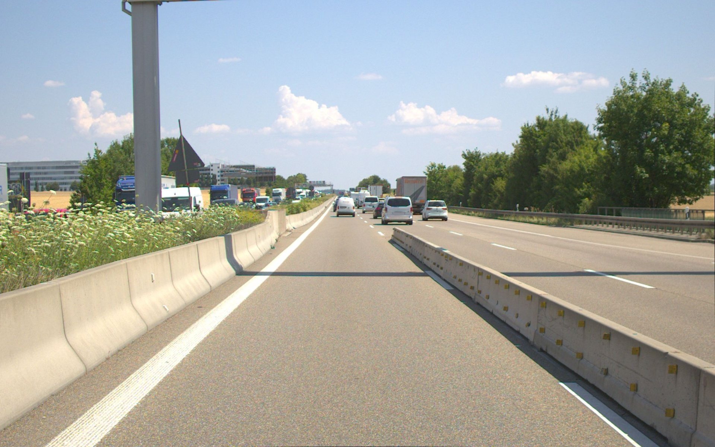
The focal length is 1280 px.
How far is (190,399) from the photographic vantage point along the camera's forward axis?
9815 mm

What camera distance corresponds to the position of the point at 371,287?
75.3 ft

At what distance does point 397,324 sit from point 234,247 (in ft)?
33.3

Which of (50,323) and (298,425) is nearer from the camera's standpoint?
(298,425)

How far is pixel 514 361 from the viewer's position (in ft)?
40.4

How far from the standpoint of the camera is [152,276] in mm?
15473

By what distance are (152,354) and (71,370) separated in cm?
221

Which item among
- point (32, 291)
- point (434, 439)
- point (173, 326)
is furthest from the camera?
point (173, 326)

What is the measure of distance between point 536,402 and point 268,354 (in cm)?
367

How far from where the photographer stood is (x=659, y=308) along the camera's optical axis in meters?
18.5

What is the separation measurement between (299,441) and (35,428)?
72.2 inches

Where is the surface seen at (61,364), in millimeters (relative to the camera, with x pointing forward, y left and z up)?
(10180, 2342, -1151)

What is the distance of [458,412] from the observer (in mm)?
9258

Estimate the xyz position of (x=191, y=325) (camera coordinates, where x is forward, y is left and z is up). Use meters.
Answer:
(15.44, 1.98, -1.28)

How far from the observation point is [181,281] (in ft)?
58.5

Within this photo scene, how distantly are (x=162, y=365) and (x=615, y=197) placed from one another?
69.9m

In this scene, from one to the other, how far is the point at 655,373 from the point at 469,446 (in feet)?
5.31

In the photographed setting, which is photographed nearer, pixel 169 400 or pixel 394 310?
pixel 169 400

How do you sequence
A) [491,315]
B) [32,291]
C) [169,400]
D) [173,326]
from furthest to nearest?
[491,315] > [173,326] > [32,291] > [169,400]

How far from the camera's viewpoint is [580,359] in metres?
11.4

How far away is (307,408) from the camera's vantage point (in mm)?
9466

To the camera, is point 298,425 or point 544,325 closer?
point 298,425

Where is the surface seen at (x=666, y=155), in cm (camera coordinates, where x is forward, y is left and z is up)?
(7359, -1796, 363)
